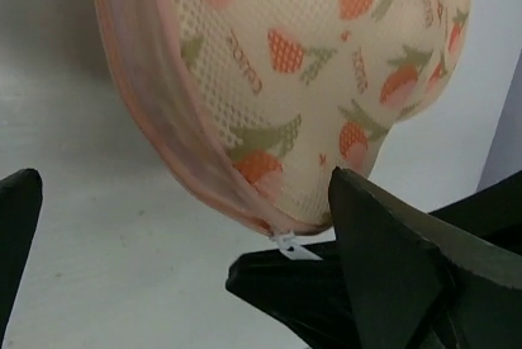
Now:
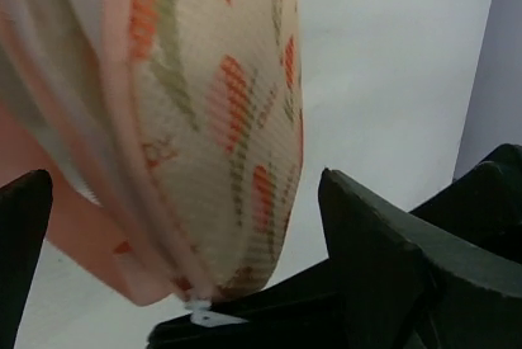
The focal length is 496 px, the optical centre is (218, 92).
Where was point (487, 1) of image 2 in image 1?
[514, 60]
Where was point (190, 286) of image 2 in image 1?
moved
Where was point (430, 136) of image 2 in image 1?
[448, 183]
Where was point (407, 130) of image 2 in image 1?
[429, 173]
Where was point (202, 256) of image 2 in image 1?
moved
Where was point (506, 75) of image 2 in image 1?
out of view
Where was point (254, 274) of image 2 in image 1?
moved
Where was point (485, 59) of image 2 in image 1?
[506, 116]
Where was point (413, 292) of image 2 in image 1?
on the gripper
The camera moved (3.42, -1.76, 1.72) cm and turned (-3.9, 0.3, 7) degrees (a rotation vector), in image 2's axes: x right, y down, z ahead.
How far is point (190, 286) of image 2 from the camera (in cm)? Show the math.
In image 1: it moved, so can't triangulate
Depth by eye ≈ 14.4 cm
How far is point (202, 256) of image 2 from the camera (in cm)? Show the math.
In image 1: it moved, so can't triangulate
Depth by eye ≈ 13.9 cm
